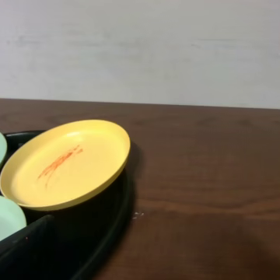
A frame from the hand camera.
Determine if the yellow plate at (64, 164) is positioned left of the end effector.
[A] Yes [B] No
A
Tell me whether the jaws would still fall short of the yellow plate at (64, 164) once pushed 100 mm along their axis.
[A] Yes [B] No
A
